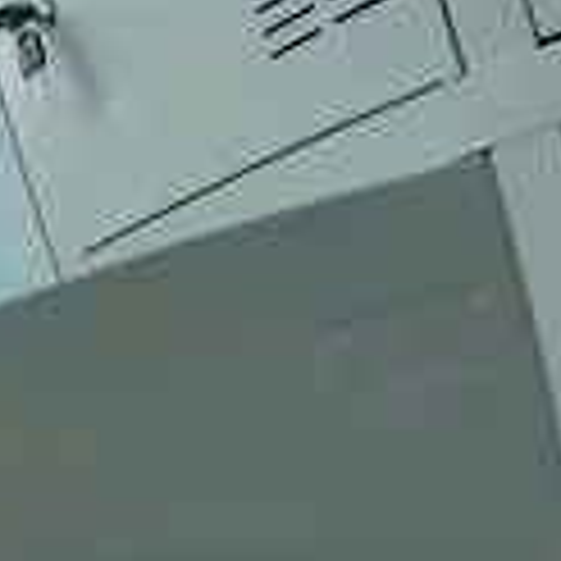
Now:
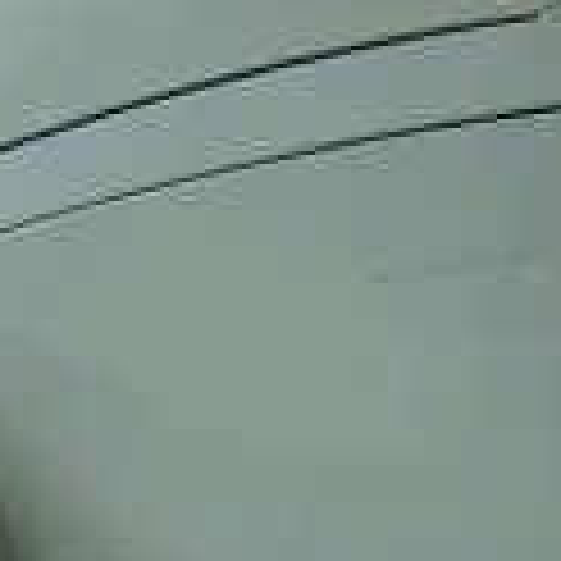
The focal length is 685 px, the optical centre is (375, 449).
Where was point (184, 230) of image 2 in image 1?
out of view
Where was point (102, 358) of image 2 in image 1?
out of view
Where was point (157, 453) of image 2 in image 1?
out of view
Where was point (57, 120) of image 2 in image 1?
out of view
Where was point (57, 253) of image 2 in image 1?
out of view
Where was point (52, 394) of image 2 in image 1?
out of view
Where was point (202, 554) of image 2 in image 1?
out of view
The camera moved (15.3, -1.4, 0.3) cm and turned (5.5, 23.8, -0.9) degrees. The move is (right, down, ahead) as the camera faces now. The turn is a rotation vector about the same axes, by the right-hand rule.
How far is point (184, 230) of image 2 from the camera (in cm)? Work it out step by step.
Match in image 1: out of view, so can't triangulate
Estimated depth ≈ 23.8 cm
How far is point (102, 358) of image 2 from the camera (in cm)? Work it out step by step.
Match in image 1: out of view, so can't triangulate
Estimated depth ≈ 25.7 cm
